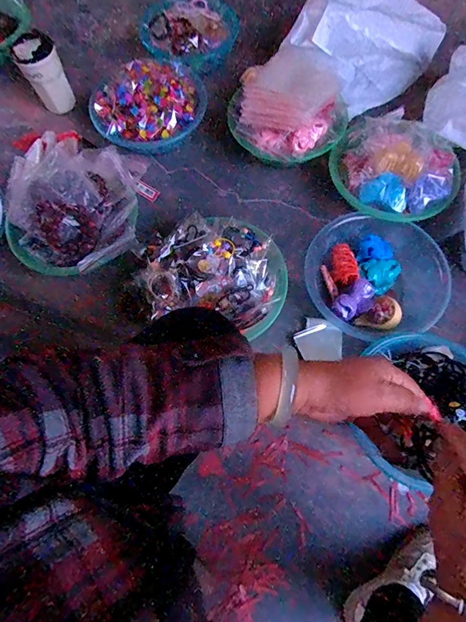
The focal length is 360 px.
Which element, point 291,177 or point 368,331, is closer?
point 368,331

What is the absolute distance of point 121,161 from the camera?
0.68 meters

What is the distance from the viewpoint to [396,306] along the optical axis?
0.61m

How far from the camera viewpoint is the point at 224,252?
572 mm

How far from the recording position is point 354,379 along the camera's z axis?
0.31 m

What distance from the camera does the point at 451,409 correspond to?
54.2cm

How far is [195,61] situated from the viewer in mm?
758

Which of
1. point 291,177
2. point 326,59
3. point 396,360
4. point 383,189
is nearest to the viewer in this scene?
point 396,360

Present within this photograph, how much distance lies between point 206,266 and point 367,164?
1.220 ft

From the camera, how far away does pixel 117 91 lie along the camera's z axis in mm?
723

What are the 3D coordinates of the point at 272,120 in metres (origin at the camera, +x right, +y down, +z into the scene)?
(0.076, -0.365, 0.684)

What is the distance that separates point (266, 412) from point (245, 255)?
0.33 meters

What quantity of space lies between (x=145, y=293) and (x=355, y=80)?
0.70m

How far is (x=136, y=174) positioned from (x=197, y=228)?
19.4 centimetres

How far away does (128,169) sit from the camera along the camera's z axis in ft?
2.23

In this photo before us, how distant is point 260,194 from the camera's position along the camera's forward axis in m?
0.75

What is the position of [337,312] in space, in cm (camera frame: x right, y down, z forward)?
(18.4, 0.2, 62.9)

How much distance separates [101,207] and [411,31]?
2.613 ft

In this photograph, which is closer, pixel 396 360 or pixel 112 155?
pixel 396 360

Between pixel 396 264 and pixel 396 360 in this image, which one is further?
pixel 396 264

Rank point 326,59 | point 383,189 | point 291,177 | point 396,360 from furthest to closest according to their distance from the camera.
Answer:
point 326,59
point 291,177
point 383,189
point 396,360

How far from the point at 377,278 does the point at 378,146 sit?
25.4cm

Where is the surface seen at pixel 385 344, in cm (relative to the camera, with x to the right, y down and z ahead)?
(25.4, 5.6, 59.3)
